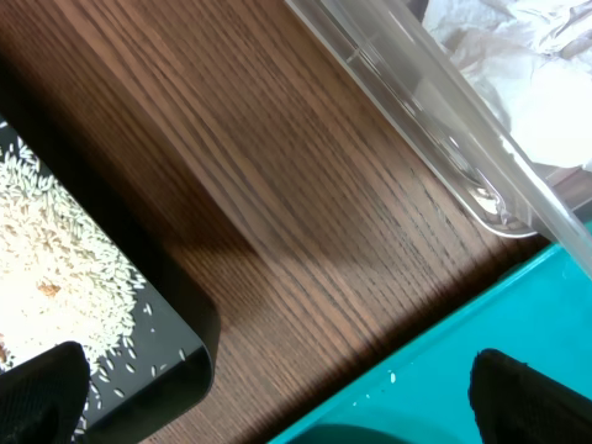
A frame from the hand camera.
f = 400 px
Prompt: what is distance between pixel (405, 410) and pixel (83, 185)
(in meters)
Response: Roughly 0.213 m.

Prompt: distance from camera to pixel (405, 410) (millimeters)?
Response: Roughly 226 mm.

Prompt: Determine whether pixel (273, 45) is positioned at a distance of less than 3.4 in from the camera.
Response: Nope.

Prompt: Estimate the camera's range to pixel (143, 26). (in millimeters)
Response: Roughly 191 mm.

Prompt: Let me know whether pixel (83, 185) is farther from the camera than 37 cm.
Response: Nope.

